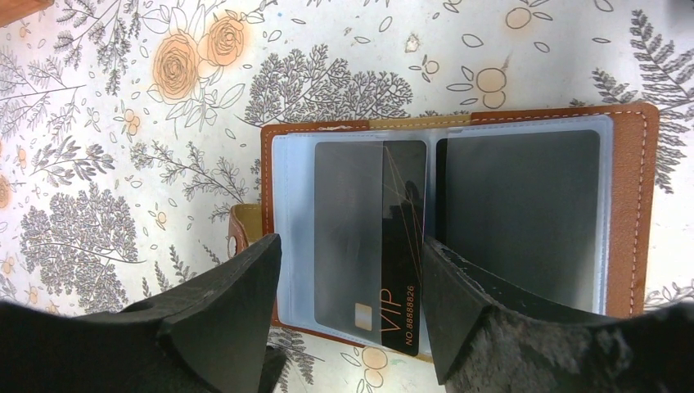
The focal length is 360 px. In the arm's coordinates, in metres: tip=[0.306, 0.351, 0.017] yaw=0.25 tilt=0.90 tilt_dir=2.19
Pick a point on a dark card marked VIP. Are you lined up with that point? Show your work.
Dark card marked VIP: at (403, 246)
Where the gripper would land if lowered vertically: (351, 242)
Offset right in the picture ≈ 0.024 m
Offset up in the picture ≈ 0.000 m
Picture right, in the arm's axes = (cos(yaw), sin(yaw)) = (cos(0.25), sin(0.25)) = (0.969, 0.247)
Picture up, in the arm's axes = (-sin(yaw), cos(yaw)) = (-0.247, 0.969)
Move = offset right × picture right + offset up × picture up = 0.024 × (0.969, 0.247) + 0.000 × (-0.247, 0.969) = (0.023, 0.006) m
New position = tip + move = (0.306, 0.351) + (0.023, 0.006) = (0.329, 0.357) m
Distance to move = √(0.023² + 0.006²) = 0.024 m
Lined up (within 0.02 m)? 0.024 ≥ 0.02, so no
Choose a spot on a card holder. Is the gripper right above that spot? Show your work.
Card holder: at (630, 205)
Where the gripper would land if lowered vertically: (351, 242)
Offset right in the picture ≈ 0.097 m
Offset up in the picture ≈ 0.017 m
Picture right, in the arm's axes = (cos(yaw), sin(yaw)) = (cos(0.25), sin(0.25)) = (0.969, 0.247)
Picture up, in the arm's axes = (-sin(yaw), cos(yaw)) = (-0.247, 0.969)
Move = offset right × picture right + offset up × picture up = 0.097 × (0.969, 0.247) + 0.017 × (-0.247, 0.969) = (0.090, 0.040) m
New position = tip + move = (0.306, 0.351) + (0.090, 0.040) = (0.396, 0.391) m
Distance to move = √(0.090² + 0.040²) = 0.098 m
Lined up (within 0.02 m)? 0.098 ≥ 0.02, so no
